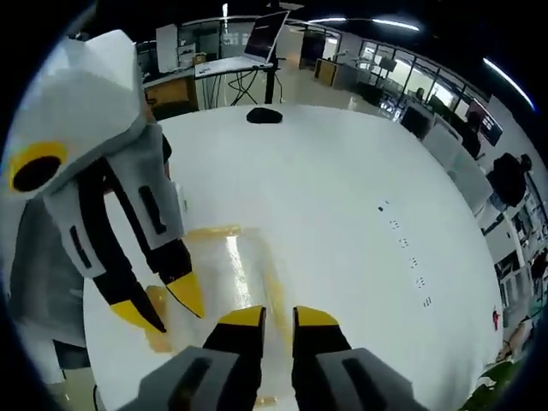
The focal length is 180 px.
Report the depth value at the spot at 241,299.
21.1 cm

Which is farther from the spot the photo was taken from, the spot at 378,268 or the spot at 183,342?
the spot at 378,268

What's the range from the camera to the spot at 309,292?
22.4 cm

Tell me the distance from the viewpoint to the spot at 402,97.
286.8 cm

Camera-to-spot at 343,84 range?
346.3 cm

